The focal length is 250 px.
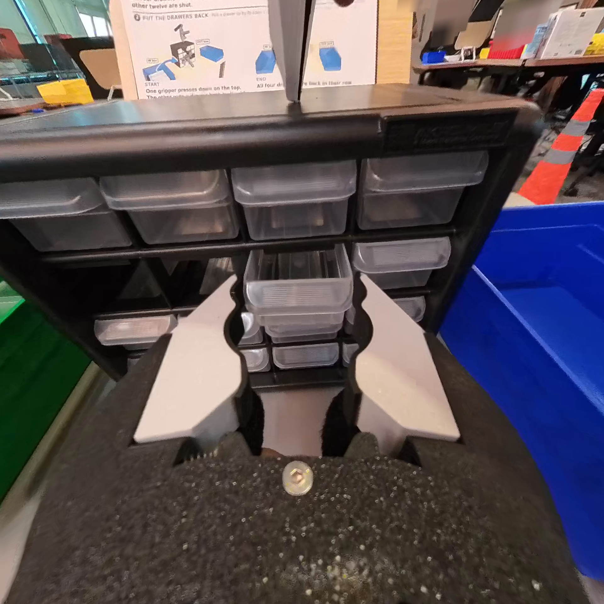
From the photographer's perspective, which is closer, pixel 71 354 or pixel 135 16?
pixel 71 354

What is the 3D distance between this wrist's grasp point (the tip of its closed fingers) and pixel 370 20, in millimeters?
338

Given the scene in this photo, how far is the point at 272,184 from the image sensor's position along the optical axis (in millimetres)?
109

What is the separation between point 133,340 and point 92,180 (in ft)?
0.35

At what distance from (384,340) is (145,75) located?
411mm

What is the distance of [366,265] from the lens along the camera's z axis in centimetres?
14.6

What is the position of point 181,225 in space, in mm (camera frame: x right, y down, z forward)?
(-64, -41, 135)

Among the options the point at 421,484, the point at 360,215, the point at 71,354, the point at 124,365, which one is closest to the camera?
the point at 421,484

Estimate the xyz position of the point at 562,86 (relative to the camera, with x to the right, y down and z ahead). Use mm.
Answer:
(3235, -2678, 3142)

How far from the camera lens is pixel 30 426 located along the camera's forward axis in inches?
8.33

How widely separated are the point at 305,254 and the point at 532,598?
0.16 m

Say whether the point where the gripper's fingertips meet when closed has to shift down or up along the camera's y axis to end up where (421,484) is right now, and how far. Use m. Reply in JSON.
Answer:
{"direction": "down", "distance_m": 0.050}

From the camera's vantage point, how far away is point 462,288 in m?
0.23

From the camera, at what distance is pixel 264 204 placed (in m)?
0.12

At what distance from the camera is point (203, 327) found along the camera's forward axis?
9.5 centimetres

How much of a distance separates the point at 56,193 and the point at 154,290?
3.55 inches

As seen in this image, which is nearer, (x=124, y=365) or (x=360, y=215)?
(x=360, y=215)

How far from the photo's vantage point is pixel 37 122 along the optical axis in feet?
0.39

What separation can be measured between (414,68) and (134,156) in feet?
15.10

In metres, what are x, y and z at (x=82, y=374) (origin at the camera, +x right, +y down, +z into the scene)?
(-0.233, 0.077, 0.269)

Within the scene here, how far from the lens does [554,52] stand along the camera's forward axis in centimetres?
170.3

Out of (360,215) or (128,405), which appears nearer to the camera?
(128,405)

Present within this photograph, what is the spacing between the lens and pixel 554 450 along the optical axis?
0.16 meters

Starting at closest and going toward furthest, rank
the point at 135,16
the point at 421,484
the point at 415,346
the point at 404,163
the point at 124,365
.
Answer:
the point at 421,484, the point at 415,346, the point at 404,163, the point at 124,365, the point at 135,16

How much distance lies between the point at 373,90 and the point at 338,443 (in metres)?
0.25

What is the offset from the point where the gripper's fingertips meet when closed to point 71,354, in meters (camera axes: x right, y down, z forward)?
(-0.231, 0.067, 0.101)

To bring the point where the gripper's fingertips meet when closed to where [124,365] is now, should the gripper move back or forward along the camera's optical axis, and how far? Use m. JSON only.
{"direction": "forward", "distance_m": 0.055}
